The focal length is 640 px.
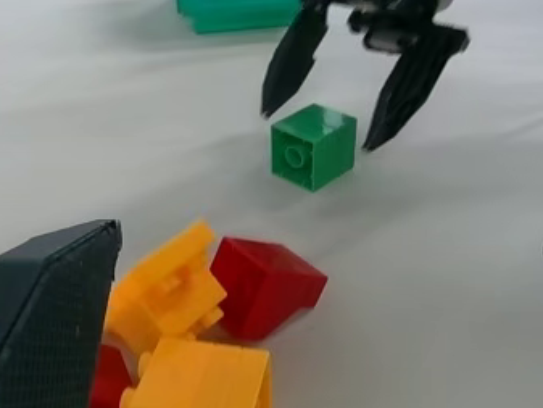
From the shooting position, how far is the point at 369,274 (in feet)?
0.862

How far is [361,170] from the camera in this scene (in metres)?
0.338

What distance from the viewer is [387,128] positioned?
1.112ft

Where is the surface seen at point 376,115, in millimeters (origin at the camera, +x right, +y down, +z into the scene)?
(57, -48, 341)

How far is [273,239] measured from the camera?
28.9cm

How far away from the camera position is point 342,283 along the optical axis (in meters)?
0.259

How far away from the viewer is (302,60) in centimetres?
37.0

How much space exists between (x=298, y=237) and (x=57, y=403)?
8.52 inches

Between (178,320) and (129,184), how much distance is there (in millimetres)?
140

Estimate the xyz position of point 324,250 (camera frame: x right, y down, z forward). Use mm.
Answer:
(24, 21, 280)

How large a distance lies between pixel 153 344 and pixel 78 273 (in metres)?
0.134

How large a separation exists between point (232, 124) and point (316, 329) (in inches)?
7.17

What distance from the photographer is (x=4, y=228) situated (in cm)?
30.5

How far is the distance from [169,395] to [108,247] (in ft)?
0.323

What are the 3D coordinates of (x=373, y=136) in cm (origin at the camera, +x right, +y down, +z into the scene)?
(5.5, -3.6, 34.2)

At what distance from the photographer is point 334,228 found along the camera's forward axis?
0.294 m

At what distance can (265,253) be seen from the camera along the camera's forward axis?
0.238 meters
